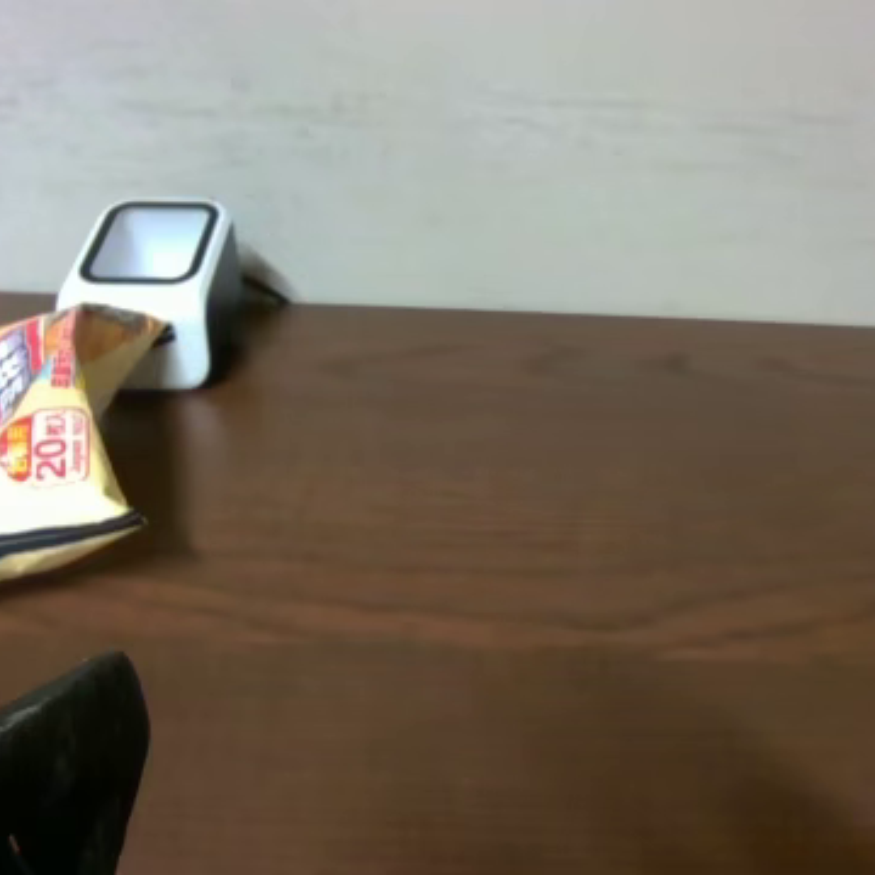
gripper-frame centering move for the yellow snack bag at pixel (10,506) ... left 8.0 in; down 3.2 in
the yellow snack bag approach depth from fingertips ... 7.5 in
